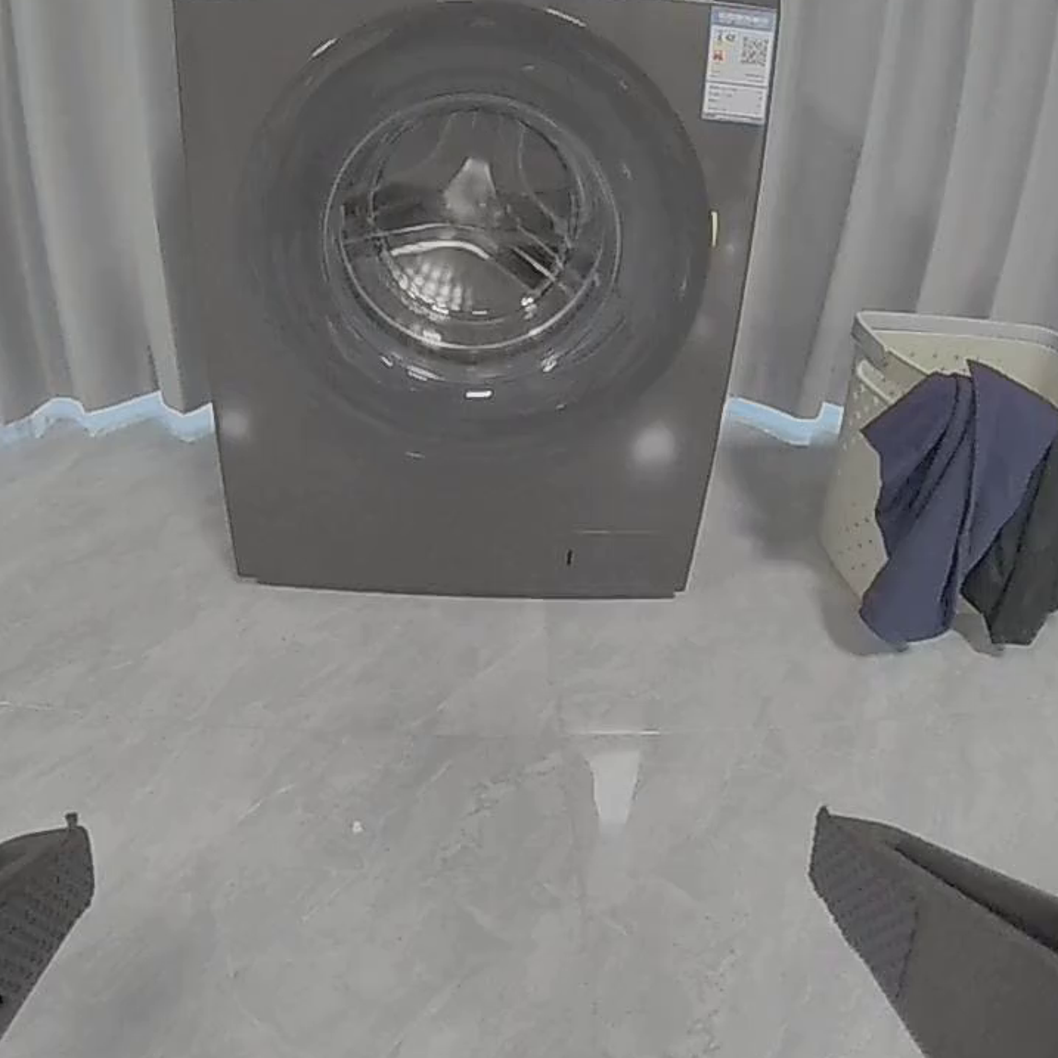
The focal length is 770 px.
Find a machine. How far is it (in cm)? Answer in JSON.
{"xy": [471, 93], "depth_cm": 70.6}
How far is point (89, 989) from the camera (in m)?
0.529
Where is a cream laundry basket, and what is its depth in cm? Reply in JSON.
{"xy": [884, 377], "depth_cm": 88.8}
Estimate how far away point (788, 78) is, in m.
1.206
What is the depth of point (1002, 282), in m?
1.293
